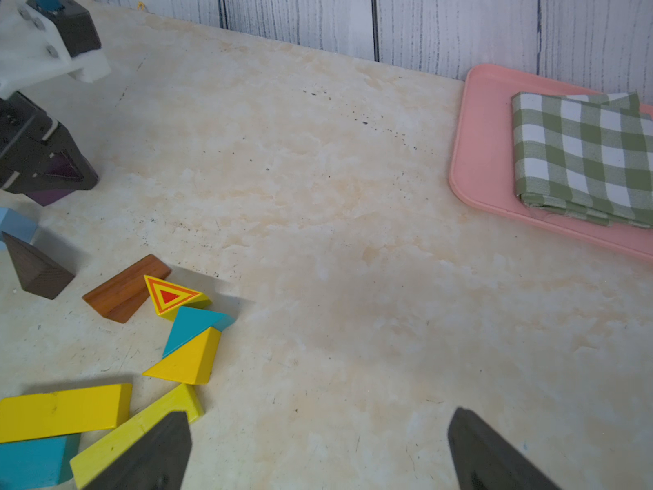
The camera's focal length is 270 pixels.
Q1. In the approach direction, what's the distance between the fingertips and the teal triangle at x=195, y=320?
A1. About 11.5 cm.

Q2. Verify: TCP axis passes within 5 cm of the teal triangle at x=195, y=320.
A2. No.

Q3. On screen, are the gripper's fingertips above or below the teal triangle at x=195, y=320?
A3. Below.

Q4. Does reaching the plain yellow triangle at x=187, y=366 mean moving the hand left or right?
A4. Left.

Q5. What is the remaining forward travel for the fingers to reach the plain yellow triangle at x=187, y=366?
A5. About 9.2 cm.

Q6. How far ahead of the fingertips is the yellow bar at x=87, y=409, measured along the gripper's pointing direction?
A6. About 7.7 cm.

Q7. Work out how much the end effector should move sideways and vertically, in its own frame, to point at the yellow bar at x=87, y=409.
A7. Left 18.3 cm / down 10.2 cm.

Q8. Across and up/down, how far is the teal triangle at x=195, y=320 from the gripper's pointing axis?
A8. Left 10.4 cm / down 5.2 cm.

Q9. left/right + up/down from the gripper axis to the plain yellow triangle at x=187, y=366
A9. Left 10.6 cm / down 7.5 cm.

